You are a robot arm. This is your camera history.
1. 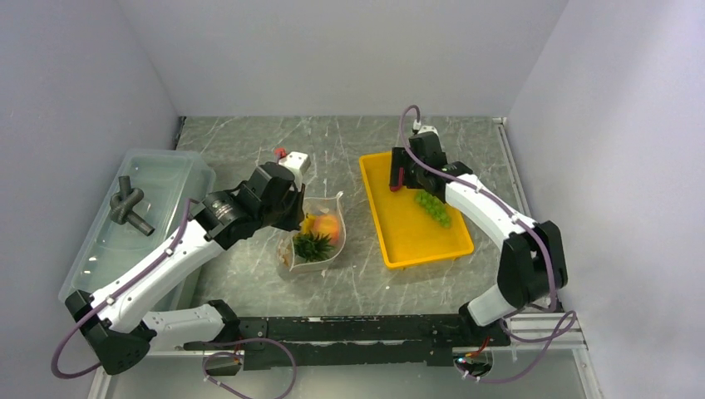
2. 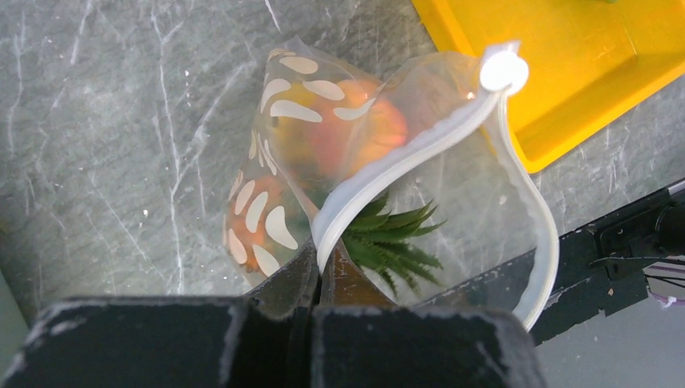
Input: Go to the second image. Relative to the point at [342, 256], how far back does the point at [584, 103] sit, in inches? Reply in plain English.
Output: How much farther the point at [584, 103] is than the point at [342, 256] from the camera: 10.8 inches.
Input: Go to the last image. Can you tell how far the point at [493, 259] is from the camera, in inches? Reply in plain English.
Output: The camera is separated from the point at [493, 259] by 16.4 inches.
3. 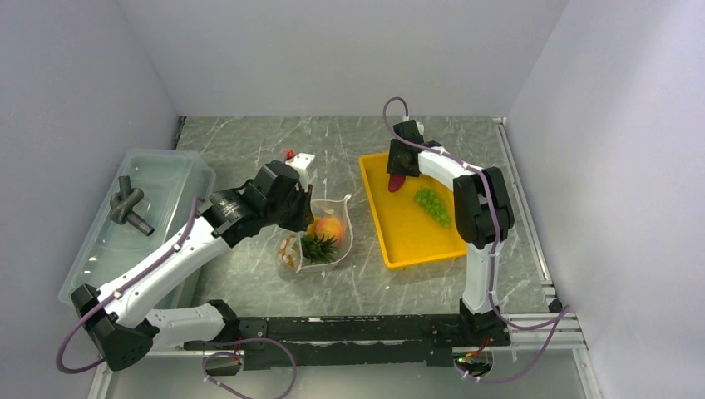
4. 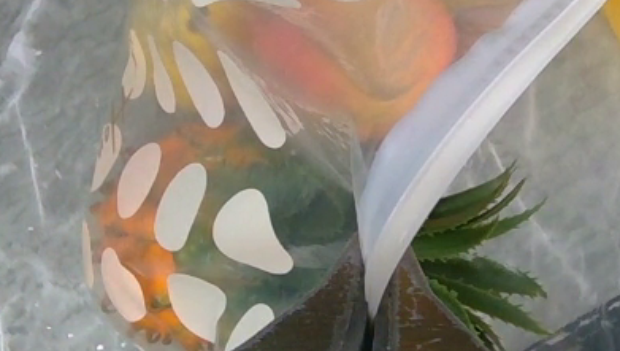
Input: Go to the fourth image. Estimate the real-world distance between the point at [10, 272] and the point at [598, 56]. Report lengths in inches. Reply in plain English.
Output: distance from the point at [10, 272] to the point at [598, 56] is roughly 12.9 inches
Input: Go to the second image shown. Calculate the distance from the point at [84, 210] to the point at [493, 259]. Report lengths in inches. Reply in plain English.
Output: The distance of the point at [84, 210] from the point at [493, 259] is about 17.6 inches.
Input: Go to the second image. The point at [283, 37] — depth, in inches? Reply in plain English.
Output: The distance from the camera to the point at [283, 37] is 13.8 inches.
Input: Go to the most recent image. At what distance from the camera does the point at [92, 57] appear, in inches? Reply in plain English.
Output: Seen from the camera, the point at [92, 57] lies at a depth of 13.5 inches.
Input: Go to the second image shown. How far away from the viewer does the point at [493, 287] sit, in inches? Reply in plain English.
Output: Relative to the camera, the point at [493, 287] sits at a depth of 16.5 inches.
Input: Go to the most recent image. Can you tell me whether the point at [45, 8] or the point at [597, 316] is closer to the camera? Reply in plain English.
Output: Looking at the point at [45, 8] and the point at [597, 316], what sits nearer the lens is the point at [45, 8].
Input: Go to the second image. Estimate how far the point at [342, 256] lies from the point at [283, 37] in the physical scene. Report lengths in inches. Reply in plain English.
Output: distance from the point at [283, 37] to the point at [342, 256] is roughly 12.0 inches
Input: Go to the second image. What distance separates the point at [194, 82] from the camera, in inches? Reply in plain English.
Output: The range from the camera to the point at [194, 82] is 13.5 inches.
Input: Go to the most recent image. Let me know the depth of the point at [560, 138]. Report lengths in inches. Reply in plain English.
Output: The point at [560, 138] is at a depth of 14.7 inches.
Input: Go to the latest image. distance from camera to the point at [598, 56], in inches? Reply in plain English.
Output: The depth of the point at [598, 56] is 14.5 inches.
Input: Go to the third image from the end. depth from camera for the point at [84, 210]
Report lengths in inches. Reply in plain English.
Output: The scene depth at the point at [84, 210] is 13.3 inches.
